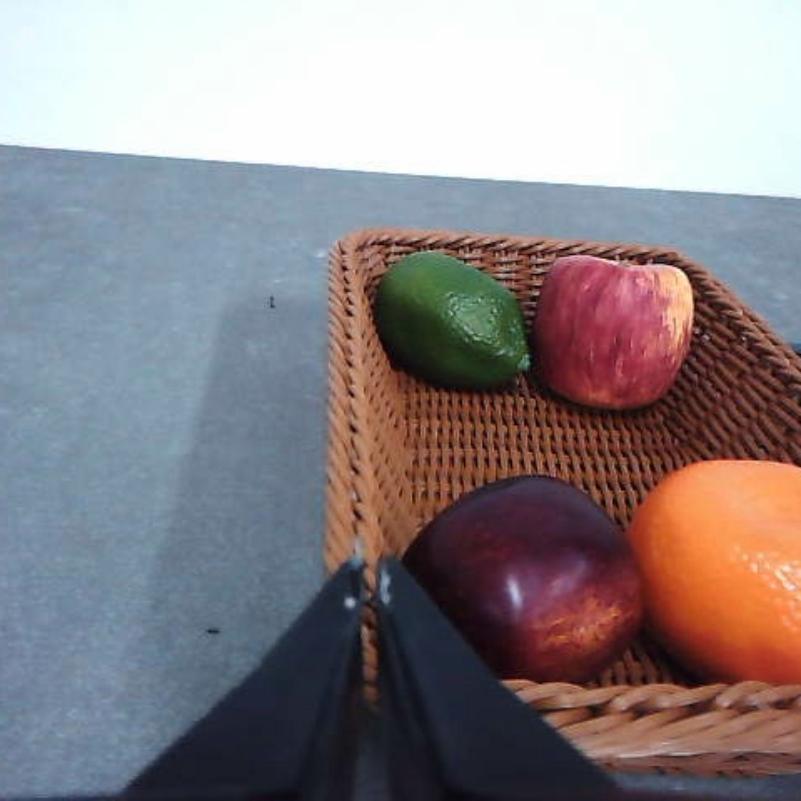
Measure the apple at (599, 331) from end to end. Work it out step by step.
Physical size ~ 6.8 cm
Edges: (532, 324), (688, 342)
Apparent size = sqrt((688 - 532)**2 + (342 - 324)**2) = 157 px
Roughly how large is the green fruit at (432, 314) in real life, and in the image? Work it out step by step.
Physical size ~ 8.0 cm
Edges: (379, 288), (528, 363)
Apparent size = sqrt((528 - 379)**2 + (363 - 288)**2) = 167 px
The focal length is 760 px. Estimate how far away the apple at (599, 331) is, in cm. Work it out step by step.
Depth = focal length * physical size / apparent size = 760 * 6.8 / 157 = 32.9 cm
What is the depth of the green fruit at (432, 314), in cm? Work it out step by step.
Depth = focal length * physical size / apparent size = 760 * 8.0 / 167 = 36.4 cm
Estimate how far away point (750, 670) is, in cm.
20.9
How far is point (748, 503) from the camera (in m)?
0.225
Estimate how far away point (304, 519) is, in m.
0.307
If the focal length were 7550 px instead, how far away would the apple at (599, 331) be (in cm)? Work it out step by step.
Depth = focal length * physical size / apparent size = 7550 * 6.8 / 157 = 327.0 cm
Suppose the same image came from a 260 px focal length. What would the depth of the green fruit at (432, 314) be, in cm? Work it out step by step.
Depth = focal length * physical size / apparent size = 260 * 8.0 / 167 = 12.5 cm
